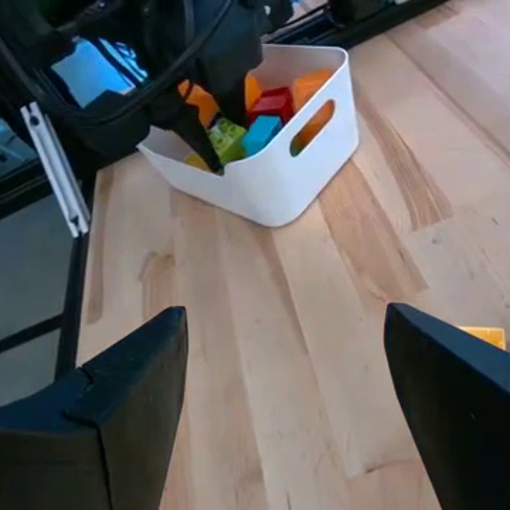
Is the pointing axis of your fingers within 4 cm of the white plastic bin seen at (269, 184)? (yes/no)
yes
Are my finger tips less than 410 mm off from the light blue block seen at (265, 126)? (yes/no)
yes
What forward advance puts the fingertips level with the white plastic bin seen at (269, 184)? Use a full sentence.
The gripper's remaining advance to be level with the white plastic bin seen at (269, 184) is 247 mm.
